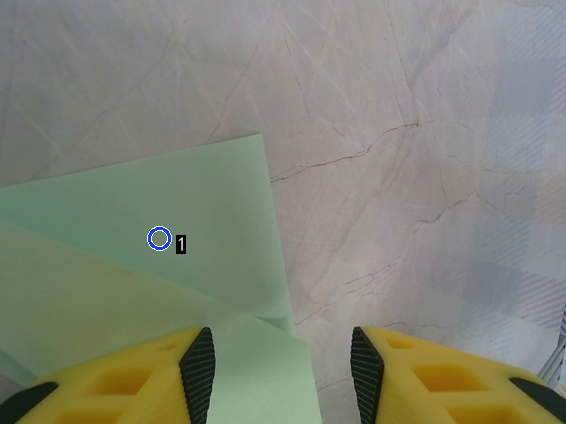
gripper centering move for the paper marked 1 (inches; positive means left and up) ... [+1.1, +1.2]
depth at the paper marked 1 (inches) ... 3.2
